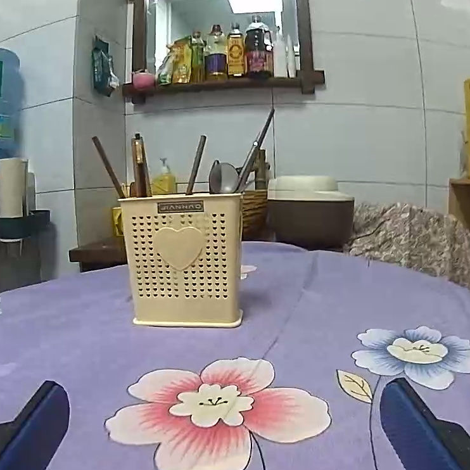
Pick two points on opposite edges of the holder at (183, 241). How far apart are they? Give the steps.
Real size ≈ 13.2 cm
Edges: (128, 261), (240, 260)
Size in the image = sqrt((240 - 128)^2 + (261 - 260)^2) = 112 px
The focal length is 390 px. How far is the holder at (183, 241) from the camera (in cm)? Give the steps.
Distance from the camera = focal length * real size / size in the image = 390 * 13.2 / 112 = 46.0 cm
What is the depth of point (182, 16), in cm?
135.0
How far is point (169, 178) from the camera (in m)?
1.43
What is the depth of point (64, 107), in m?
1.09
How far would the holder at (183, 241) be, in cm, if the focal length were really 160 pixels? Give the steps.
Distance from the camera = focal length * real size / size in the image = 160 * 13.2 / 112 = 18.9 cm
